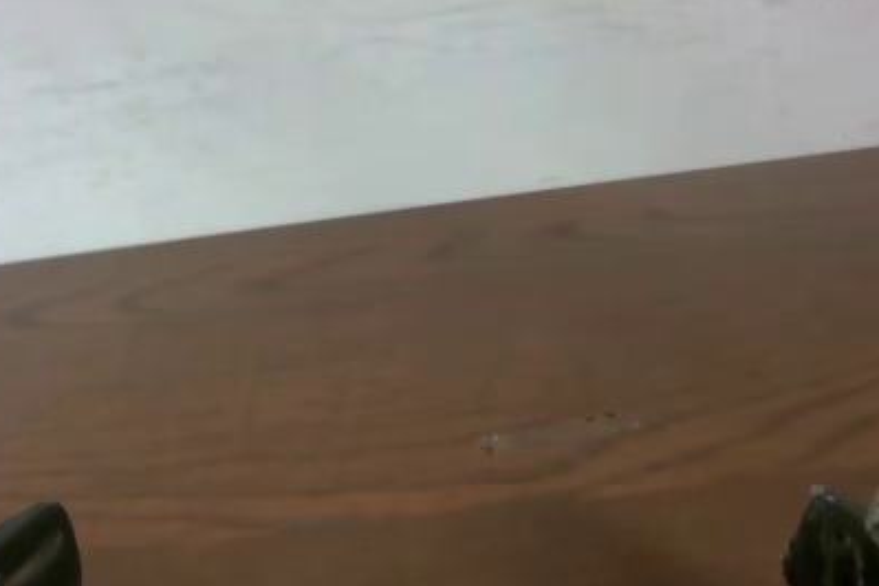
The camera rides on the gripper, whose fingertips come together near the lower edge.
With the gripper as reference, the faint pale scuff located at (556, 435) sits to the right.
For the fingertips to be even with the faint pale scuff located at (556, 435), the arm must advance 8.9 inches.
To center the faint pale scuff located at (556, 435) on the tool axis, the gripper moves 2.6 inches right and 5.1 inches down.
